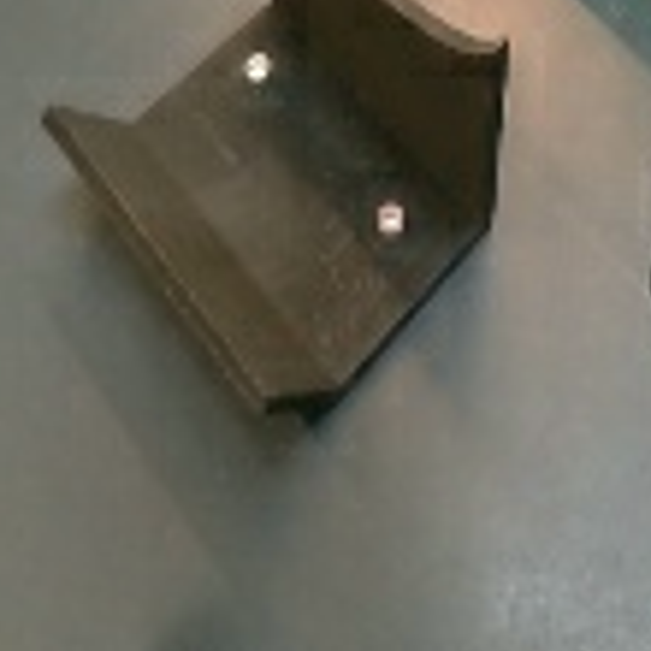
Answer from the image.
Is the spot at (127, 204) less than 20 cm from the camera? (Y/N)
N

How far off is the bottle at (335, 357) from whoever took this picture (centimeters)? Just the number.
not found

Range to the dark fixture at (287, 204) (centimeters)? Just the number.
34

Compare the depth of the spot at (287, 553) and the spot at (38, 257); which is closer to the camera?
spot at (287, 553)

